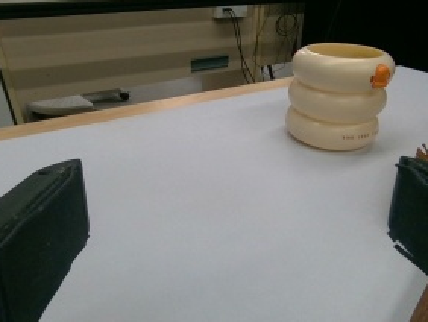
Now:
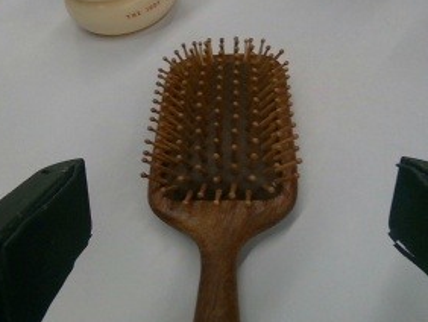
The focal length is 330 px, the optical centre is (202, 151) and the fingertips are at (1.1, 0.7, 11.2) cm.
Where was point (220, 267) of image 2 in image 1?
out of view
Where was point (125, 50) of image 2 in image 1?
[330, 161]
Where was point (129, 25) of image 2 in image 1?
[339, 144]
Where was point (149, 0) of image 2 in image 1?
[360, 131]
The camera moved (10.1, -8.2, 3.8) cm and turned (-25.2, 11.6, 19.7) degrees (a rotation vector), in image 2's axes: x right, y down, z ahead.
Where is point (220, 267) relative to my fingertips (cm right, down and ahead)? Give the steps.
Match in image 1: out of view, so can't triangulate
Estimated depth ≈ 15.3 cm
Right of the camera = (x - centre x) * depth / focal length = (220 - 202) * 15.3 / 330 = 0.8 cm
Down from the camera = (y - centre y) * depth / focal length = (267 - 151) * 15.3 / 330 = 5.4 cm
From the fingertips = (right, down, depth) - fingertips = (0.8, 5.4, 15.3) - (1.1, 0.7, 11.2) = (-0.3, 4.7, 4.1) cm
Is that point where the fingertips would close? no
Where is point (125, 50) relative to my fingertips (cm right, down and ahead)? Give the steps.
Match in image 1: (330, 161)
Lens distortion: small
Without the rotation = (330, 161) rotated by (25.2, -11.6, -19.7) degrees = (238, -23)
Parallax in x = 238 - 125 = 113 px
Pixels from centre = 238 - 202 = 36 px
Depth = (focal length * move right - pixels from centre * move ahead) / parallax = (330 * 10.1 - 36 * 3.8) / 113 = (3333 - 136.8) / 113 = 3196.2 / 113 = 28.3 cm
Right of the camera = (x - centre x) * depth / focal length = (125 - 202) * 28.3 / 330 = -6.6 cm
Down from the camera = (y - centre y) * depth / focal length = (50 - 151) * 28.3 / 330 = -8.7 cm
From the fingertips = (right, down, depth) - fingertips = (-6.6, -8.7, 28.3) - (1.1, 0.7, 11.2) = (-7.7, -9.4, 17.1) cm
Is that point where the fingertips would close? no
